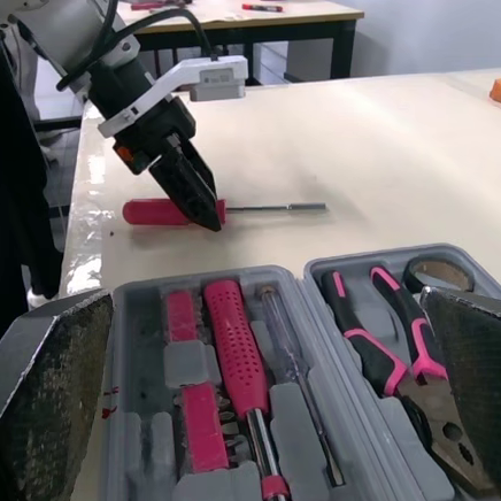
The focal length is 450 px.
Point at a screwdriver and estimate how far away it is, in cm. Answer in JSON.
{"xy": [139, 212], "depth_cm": 38.1}
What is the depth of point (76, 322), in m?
0.08
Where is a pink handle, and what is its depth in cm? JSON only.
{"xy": [244, 376], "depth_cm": 23.5}
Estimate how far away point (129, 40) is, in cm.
31.5
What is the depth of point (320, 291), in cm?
28.5
